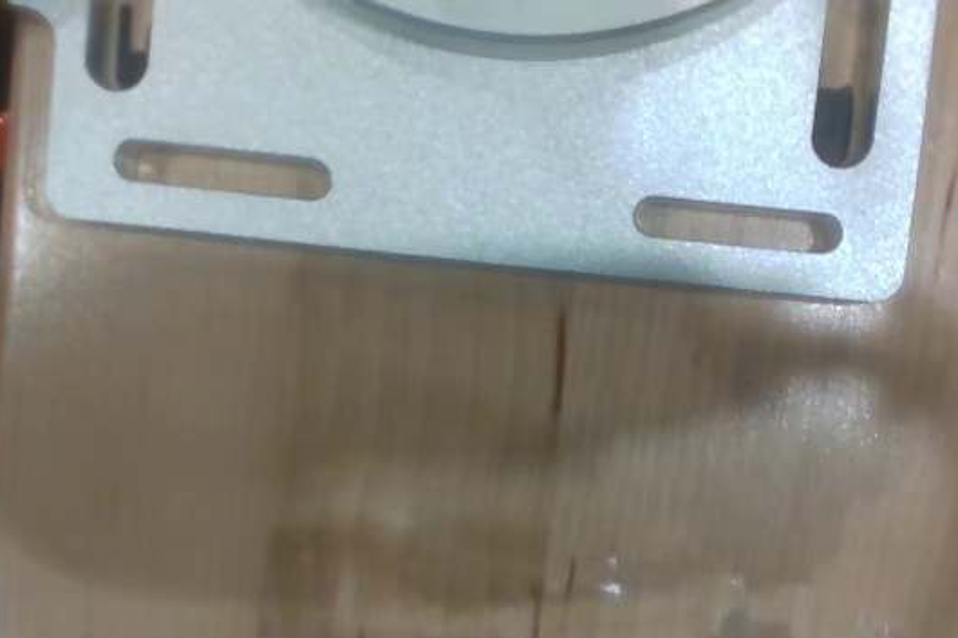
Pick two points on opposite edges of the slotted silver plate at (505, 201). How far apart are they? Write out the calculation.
Actual size: about 12.9 cm
Edges: (49, 150), (919, 150)
Apparent size = 919 - 49 = 870 px
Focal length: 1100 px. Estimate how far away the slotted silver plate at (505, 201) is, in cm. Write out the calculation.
Depth = focal length * actual size / apparent size = 1100 * 12.9 / 870 = 16.3 cm
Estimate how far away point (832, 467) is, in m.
0.18
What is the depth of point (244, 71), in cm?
16.2
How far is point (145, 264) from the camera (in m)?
0.17
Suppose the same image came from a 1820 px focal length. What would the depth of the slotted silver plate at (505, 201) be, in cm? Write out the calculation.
Depth = focal length * actual size / apparent size = 1820 * 12.9 / 870 = 27.0 cm
